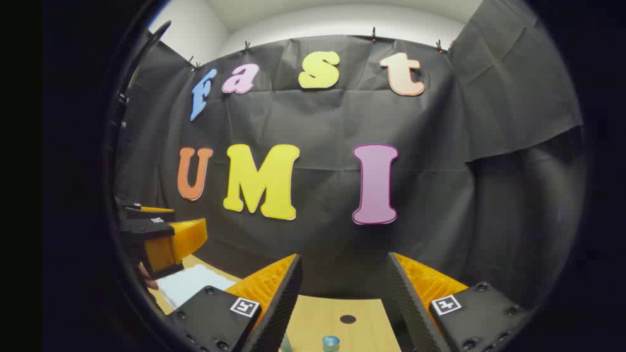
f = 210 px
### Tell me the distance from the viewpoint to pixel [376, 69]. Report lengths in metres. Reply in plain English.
The distance between the lens and pixel [376, 69] is 0.837 metres.

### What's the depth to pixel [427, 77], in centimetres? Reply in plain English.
The range from the camera to pixel [427, 77] is 76.5 centimetres.

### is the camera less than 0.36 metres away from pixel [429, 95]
no

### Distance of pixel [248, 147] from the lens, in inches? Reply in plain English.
From where the picture was taken, pixel [248, 147] is about 35.2 inches away.

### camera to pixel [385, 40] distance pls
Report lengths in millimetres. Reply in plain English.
Relative to the camera, pixel [385, 40] sits at a depth of 843 millimetres.

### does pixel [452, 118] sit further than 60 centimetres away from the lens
yes

